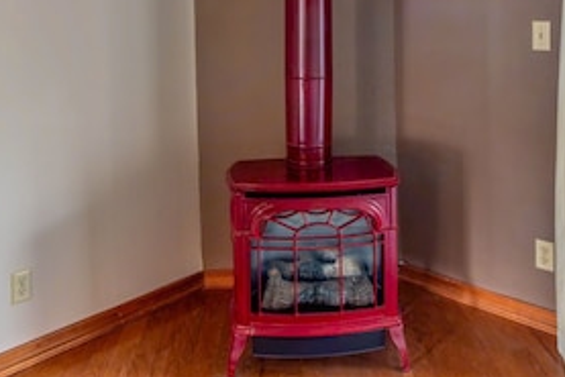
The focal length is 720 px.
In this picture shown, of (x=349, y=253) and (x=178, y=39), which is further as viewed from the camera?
(x=178, y=39)

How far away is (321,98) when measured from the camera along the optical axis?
8.40ft

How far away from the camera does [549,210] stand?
268 centimetres

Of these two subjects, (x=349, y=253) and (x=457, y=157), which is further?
(x=457, y=157)

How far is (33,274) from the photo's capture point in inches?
104

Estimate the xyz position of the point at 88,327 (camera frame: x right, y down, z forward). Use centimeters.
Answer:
(-73, 51, 283)

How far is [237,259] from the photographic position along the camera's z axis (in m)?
2.44

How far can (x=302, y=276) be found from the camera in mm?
2492

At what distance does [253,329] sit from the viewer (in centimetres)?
247

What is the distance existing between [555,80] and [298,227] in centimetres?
107

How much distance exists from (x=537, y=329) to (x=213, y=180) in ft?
4.74

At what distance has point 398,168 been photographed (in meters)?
3.19

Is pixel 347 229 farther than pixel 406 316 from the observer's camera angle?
No

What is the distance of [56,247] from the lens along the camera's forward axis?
106 inches

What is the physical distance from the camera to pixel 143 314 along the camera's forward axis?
301cm

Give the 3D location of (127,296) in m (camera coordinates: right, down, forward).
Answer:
(-0.62, 0.42, 2.97)

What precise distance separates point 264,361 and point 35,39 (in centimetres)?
139

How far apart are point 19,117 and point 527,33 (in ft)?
6.06

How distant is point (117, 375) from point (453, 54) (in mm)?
1744

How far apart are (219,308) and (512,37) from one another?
5.27 feet

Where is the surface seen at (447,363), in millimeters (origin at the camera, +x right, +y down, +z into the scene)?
(577, 599, 2582)
